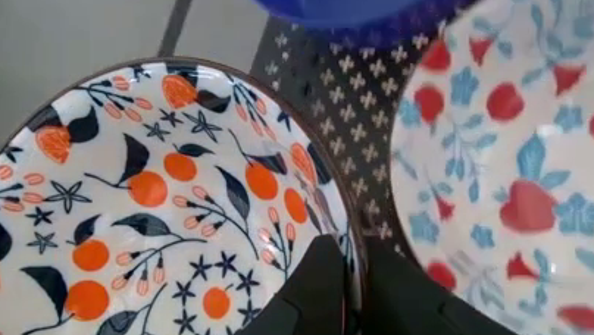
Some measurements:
**Pixel (408,193) — depth in cm?**
around 15.1 cm

**pixel (375,179) further than 10 cm from cam
True or false?**
true

**Based on this photo, what's the distance between pixel (506,188) and pixel (9,306) in cm?**
around 17.1 cm

**Please tell me the depth of pixel (9,306) as seen from the camera. [cm]**
around 14.6 cm

**Estimate how far from the lens pixel (347,241) is. [cm]**
around 9.4 cm

**Is the distance from the camera to pixel (481,247) greater than the distance to pixel (111,37)? True or false?**
false

**How far does the camera sit from pixel (506,188) in cm?**
around 17.4 cm

